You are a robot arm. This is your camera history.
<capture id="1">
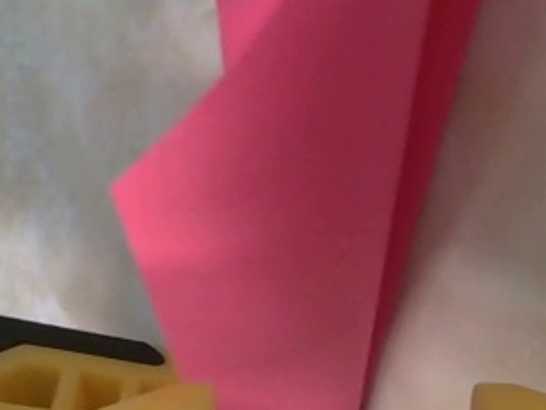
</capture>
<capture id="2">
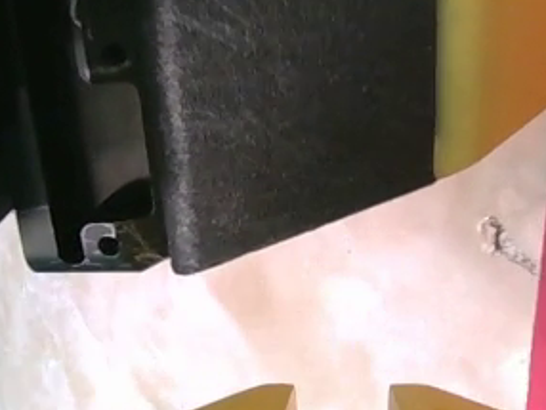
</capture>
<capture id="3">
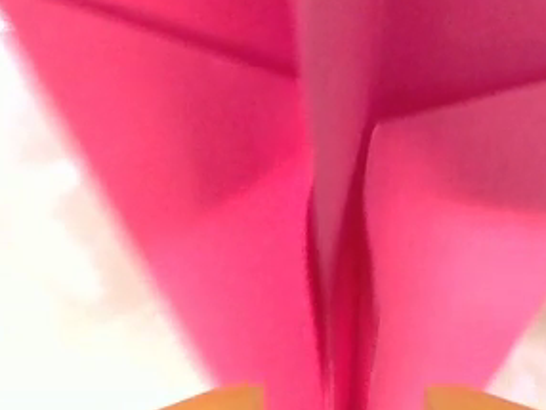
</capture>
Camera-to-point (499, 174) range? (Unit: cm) 11.8 cm
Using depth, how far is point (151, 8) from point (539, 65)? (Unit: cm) 6.0 cm
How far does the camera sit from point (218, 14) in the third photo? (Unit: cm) 11.4 cm
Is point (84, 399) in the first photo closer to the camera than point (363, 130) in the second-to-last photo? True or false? false
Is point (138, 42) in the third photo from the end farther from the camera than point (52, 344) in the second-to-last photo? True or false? false
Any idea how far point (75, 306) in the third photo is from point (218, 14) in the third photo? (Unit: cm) 6.1 cm
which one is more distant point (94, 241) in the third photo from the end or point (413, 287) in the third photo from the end point (94, 241) in the third photo from the end
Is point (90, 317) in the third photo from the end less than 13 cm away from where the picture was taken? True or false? false
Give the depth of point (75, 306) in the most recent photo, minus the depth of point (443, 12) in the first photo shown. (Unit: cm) 3.7 cm
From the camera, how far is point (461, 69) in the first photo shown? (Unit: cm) 10.9 cm
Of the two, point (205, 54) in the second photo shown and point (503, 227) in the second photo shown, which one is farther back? point (503, 227) in the second photo shown
